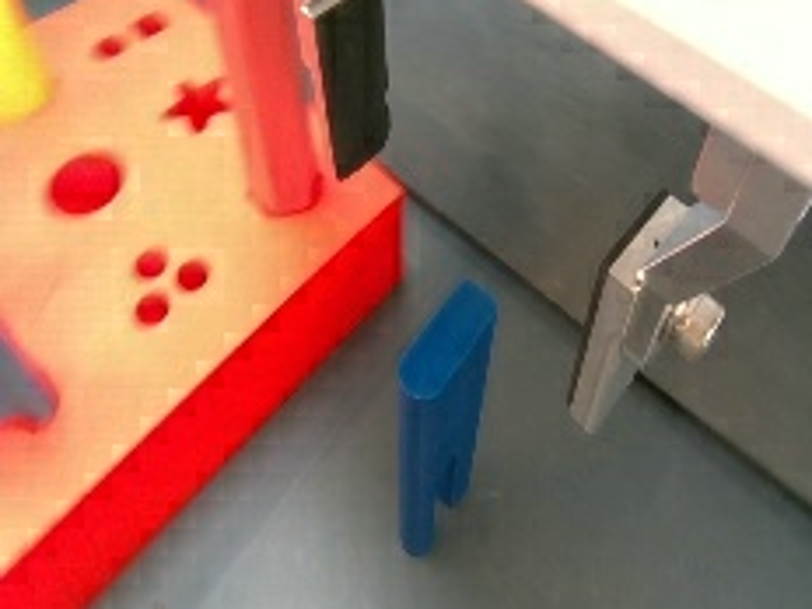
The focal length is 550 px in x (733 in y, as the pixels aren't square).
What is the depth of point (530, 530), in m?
0.252
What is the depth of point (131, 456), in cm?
20.7
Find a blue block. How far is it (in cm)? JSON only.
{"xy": [442, 376], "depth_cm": 16.6}
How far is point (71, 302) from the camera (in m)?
0.231
